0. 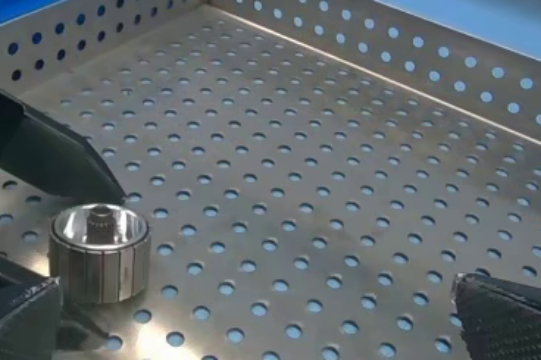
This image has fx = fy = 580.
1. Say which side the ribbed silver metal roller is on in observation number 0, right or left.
left
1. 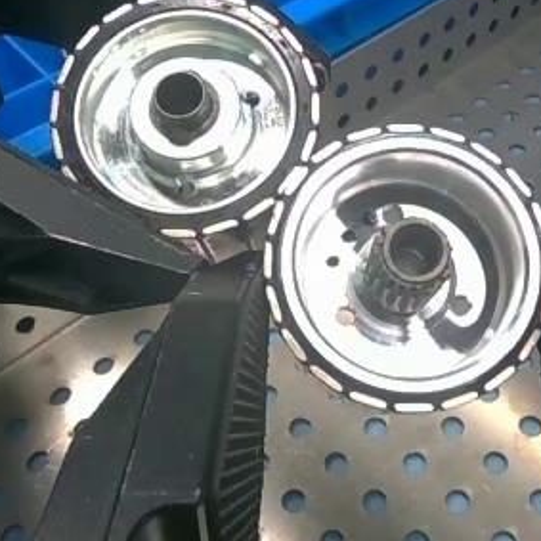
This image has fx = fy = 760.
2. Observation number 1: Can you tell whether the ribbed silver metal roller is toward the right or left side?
right
